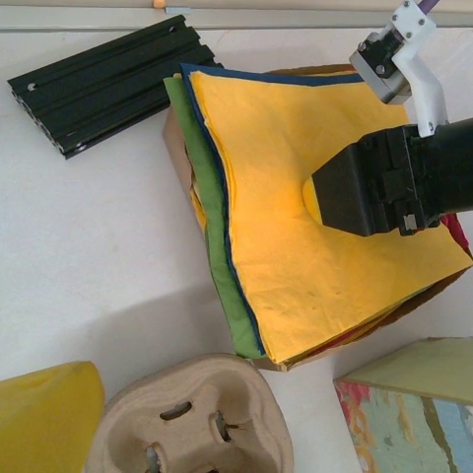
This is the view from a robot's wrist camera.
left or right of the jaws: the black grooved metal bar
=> left
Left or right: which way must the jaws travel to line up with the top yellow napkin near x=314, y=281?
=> right
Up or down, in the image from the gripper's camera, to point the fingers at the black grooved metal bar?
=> up
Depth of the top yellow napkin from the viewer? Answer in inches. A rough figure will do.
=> 11
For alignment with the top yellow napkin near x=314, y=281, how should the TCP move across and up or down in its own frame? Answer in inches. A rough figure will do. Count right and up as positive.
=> [1, -3]
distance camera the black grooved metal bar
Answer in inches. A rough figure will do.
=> 11
